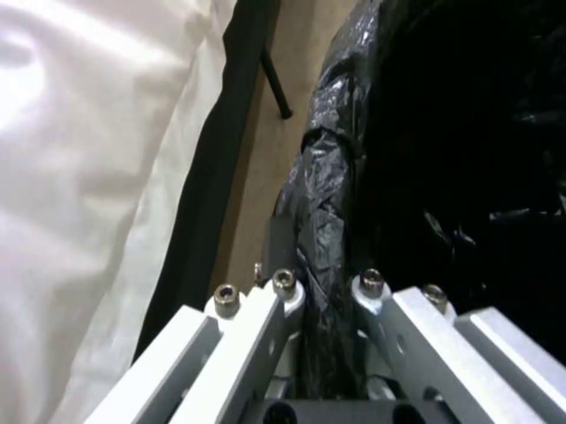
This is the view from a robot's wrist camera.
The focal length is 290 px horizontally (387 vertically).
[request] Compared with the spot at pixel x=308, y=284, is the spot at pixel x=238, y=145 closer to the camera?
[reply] No.
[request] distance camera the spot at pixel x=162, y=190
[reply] 24.4 centimetres.
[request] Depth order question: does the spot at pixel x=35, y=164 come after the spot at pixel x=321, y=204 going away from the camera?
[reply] Yes.
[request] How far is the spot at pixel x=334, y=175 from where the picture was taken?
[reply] 10.5 centimetres.
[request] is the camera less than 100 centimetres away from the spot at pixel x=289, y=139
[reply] Yes.
